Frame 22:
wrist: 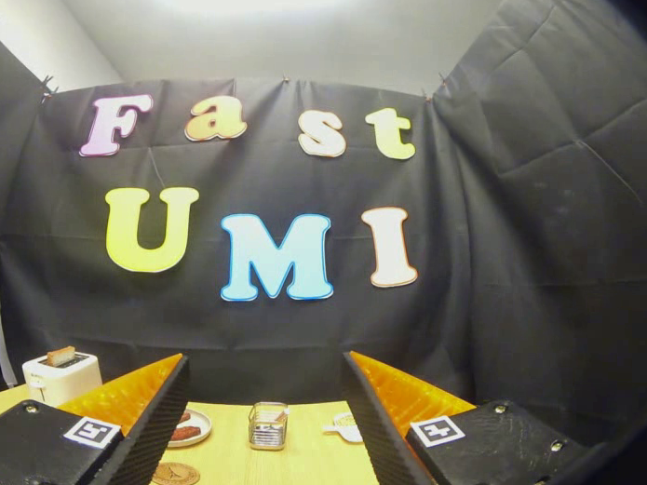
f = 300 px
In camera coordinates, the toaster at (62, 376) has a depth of forty-one centimetres.
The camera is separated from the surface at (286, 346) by eighty-four centimetres.
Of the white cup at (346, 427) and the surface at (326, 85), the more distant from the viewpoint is the surface at (326, 85).
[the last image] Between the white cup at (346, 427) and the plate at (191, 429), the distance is thirty-five centimetres.
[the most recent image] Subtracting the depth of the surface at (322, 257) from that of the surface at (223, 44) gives ninety-five centimetres.
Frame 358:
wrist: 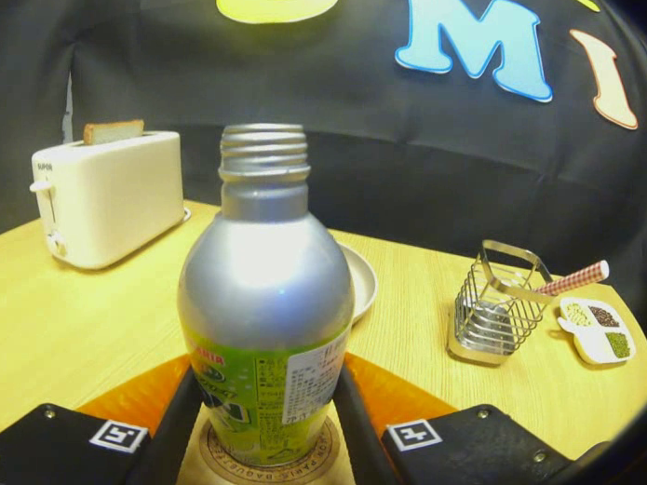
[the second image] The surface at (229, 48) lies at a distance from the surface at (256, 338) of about sixty-eight centimetres.
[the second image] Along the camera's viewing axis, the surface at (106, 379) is seventeen centimetres out.
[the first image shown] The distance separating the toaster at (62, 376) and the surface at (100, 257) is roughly fifty-three centimetres.
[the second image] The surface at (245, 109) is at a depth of fifty-six centimetres.
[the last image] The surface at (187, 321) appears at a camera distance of nine centimetres.
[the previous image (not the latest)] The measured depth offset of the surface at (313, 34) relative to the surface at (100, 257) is one hundred one centimetres.
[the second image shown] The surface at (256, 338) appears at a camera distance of eight centimetres.
